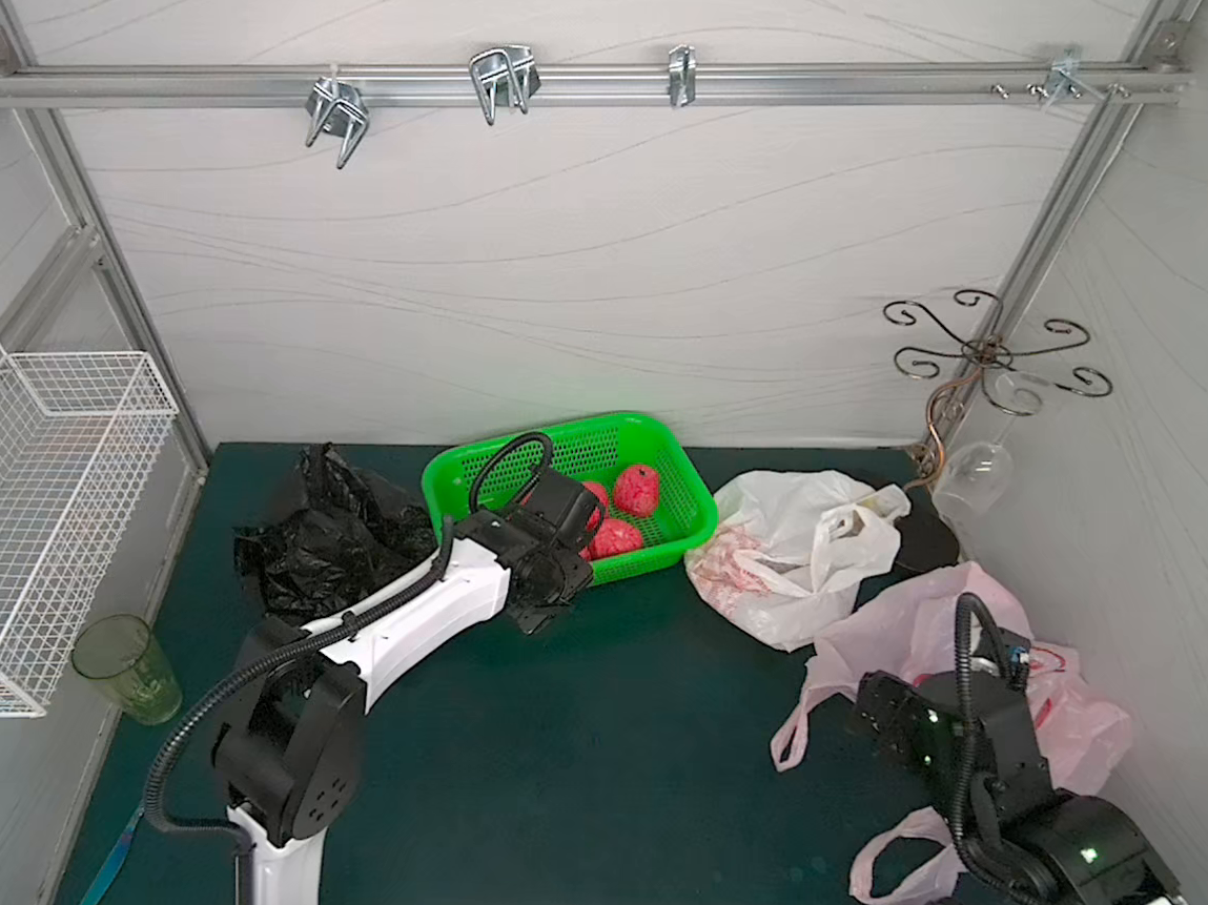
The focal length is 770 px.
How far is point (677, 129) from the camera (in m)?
0.895
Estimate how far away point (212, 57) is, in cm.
82.8
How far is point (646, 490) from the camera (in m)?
1.118
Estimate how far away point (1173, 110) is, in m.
0.816
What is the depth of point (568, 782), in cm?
91.5
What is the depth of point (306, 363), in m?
1.133
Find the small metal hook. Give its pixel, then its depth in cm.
(681, 82), 80.2 cm
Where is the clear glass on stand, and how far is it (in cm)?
(980, 471), 89.2 cm
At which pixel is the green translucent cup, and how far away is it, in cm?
(120, 649), 85.7 cm
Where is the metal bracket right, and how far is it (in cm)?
(1064, 74), 78.2 cm
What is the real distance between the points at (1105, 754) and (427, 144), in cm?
104.6
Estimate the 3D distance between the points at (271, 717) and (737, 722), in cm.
60.7
